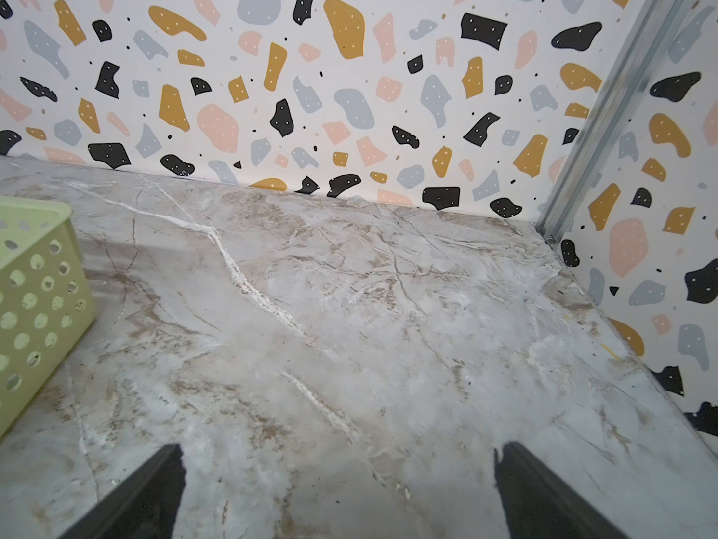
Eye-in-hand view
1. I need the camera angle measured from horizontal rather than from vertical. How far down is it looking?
36°
